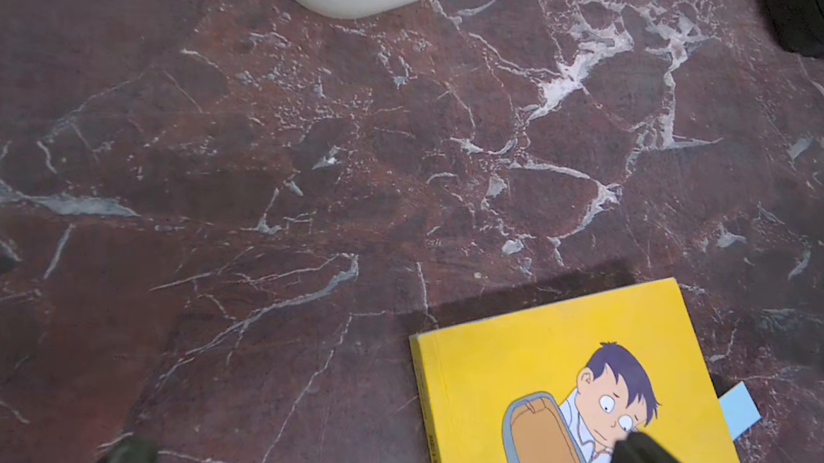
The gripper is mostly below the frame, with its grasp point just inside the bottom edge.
[request] Would moving the gripper 4.3 cm in its pointing direction leave it still before the book at <541, 382>?
[reply] yes
[request] Work out how far left or right the small blue sticky note at <739, 408> is from the claw. A rough figure will do.
[reply] Something like 19 cm right.
[request] The gripper must shift which way to line up with the book at <541, 382>, left or right?
[reply] Hmm, right.
[request] how far till the fingertips are even with the small blue sticky note at <739, 408>
A rough figure will do.
[reply] That'd be 11 cm.
